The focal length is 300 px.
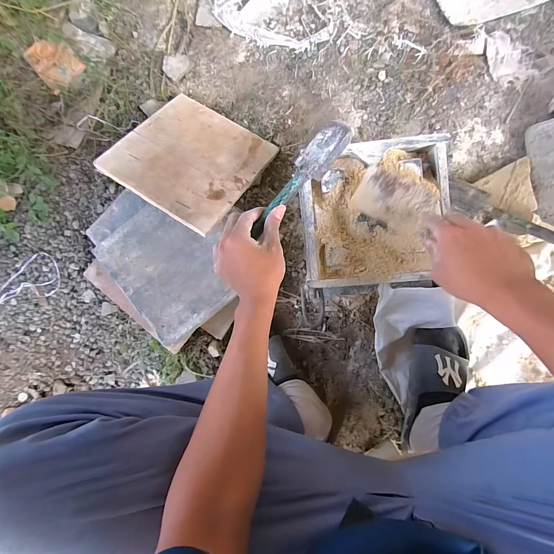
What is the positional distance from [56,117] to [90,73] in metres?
0.116

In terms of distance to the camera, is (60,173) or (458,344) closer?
(458,344)

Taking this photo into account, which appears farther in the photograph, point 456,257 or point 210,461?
point 456,257

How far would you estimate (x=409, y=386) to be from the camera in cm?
58.0

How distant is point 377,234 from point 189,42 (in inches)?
22.67

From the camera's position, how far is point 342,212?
500 mm

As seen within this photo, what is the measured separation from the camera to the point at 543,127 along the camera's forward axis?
0.556 m

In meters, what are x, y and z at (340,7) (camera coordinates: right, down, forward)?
(0.130, -0.551, 0.613)

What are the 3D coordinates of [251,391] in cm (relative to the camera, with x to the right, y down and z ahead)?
(-2.9, 12.8, 33.4)

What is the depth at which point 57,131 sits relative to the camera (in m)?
0.635

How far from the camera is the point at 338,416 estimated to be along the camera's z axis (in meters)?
0.609

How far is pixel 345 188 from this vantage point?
0.484 metres

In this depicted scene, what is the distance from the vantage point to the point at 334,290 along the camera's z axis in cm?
60.4

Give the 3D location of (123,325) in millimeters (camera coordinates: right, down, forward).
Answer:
(-326, 104, 634)

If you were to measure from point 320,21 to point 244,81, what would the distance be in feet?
0.623

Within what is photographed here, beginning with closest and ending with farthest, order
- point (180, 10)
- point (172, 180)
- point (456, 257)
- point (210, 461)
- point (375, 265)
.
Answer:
1. point (210, 461)
2. point (456, 257)
3. point (375, 265)
4. point (172, 180)
5. point (180, 10)

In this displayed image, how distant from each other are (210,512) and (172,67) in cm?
76.1

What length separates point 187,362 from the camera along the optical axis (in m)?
0.613

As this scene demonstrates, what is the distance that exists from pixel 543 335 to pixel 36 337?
85.6 cm

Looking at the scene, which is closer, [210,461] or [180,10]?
[210,461]

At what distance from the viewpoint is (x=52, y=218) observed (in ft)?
2.120

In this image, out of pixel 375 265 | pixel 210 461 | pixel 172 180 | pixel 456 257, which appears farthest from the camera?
pixel 172 180

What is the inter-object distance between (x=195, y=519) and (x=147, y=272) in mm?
416
